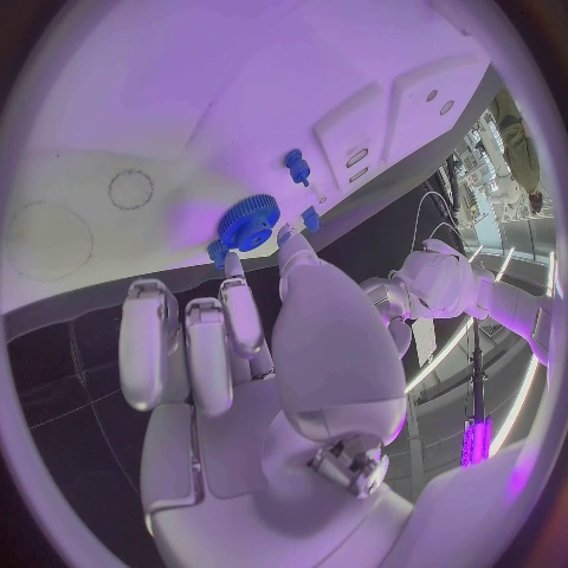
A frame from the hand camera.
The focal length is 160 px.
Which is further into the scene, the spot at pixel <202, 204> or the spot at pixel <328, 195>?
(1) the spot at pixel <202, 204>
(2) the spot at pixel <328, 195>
2

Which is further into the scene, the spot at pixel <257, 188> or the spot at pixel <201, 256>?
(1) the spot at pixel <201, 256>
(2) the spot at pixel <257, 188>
1

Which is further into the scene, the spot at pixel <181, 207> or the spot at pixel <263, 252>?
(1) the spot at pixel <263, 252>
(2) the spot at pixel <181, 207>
1

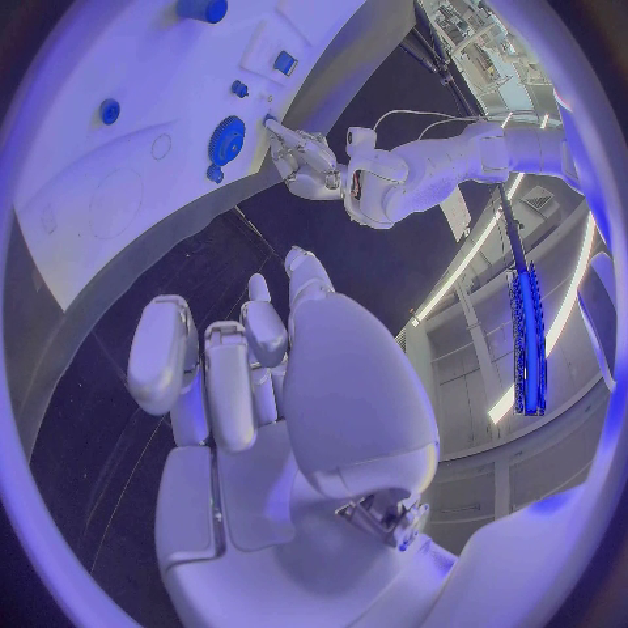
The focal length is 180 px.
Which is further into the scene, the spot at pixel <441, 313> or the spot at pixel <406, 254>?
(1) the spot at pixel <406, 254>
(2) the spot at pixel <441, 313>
2

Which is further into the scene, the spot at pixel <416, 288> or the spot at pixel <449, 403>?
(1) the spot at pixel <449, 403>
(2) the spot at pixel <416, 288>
1

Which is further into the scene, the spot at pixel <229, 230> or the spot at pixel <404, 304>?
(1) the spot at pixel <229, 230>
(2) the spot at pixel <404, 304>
2

